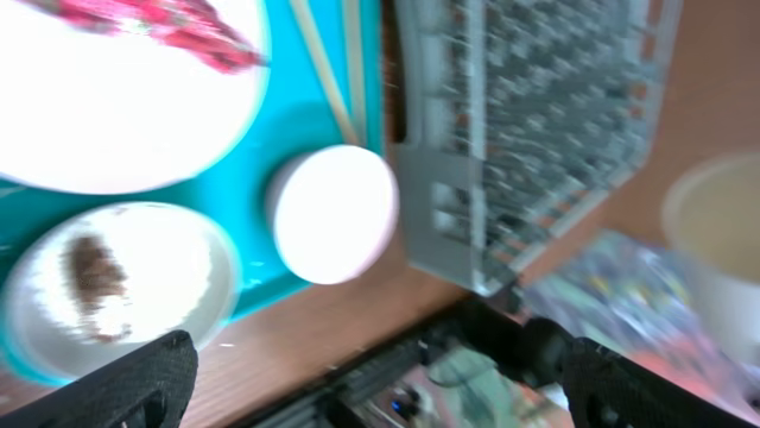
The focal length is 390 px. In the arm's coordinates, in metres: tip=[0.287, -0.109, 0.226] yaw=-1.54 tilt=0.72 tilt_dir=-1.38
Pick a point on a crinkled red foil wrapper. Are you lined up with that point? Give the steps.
Crinkled red foil wrapper: pixel (181, 23)
Where the gripper would land if lowered straight down: (160, 175)
Error right in the image ≈ 0.018 m
Error up in the image ≈ 0.089 m
Image right, in the arm's axes = (cos(yaw), sin(yaw)) = (cos(-1.54), sin(-1.54)) = (0.031, -1.000)
Image up, in the arm's axes = (-sin(yaw), cos(yaw)) = (1.000, 0.031)
Move = error right · image right + error up · image up = 0.018 · (0.031, -1.000) + 0.089 · (1.000, 0.031) = (0.090, -0.015) m
Goal = tip + move = (0.287, -0.109) + (0.090, -0.015) = (0.377, -0.124) m
Length of the move = √(0.090² + (-0.015)²) = 0.091 m
Lined up (within 0.02 m)? 0.091 ≥ 0.02, so no
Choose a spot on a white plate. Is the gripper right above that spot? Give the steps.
White plate: pixel (125, 117)
Where the gripper would land if lowered straight down: (160, 175)
Error right in the image ≈ -0.012 m
Error up in the image ≈ 0.037 m
Image right, in the arm's axes = (cos(yaw), sin(yaw)) = (cos(-1.54), sin(-1.54)) = (0.031, -1.000)
Image up, in the arm's axes = (-sin(yaw), cos(yaw)) = (1.000, 0.031)
Move = error right · image right + error up · image up = -0.012 · (0.031, -1.000) + 0.037 · (1.000, 0.031) = (0.037, 0.013) m
Goal = tip + move = (0.287, -0.109) + (0.037, 0.013) = (0.324, -0.096) m
Length of the move = √(0.037² + 0.013²) = 0.039 m
Lined up (within 0.02 m)? 0.039 ≥ 0.02, so no
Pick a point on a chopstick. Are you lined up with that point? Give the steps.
Chopstick: pixel (304, 18)
Where the gripper would land if lowered straight down: (160, 175)
Error right in the image ≈ 0.122 m
Error up in the image ≈ 0.105 m
Image right, in the arm's axes = (cos(yaw), sin(yaw)) = (cos(-1.54), sin(-1.54)) = (0.031, -1.000)
Image up, in the arm's axes = (-sin(yaw), cos(yaw)) = (1.000, 0.031)
Move = error right · image right + error up · image up = 0.122 · (0.031, -1.000) + 0.105 · (1.000, 0.031) = (0.109, -0.119) m
Goal = tip + move = (0.287, -0.109) + (0.109, -0.119) = (0.396, -0.228) m
Length of the move = √(0.109² + (-0.119)²) = 0.161 m
Lined up (within 0.02 m)? 0.161 ≥ 0.02, so no
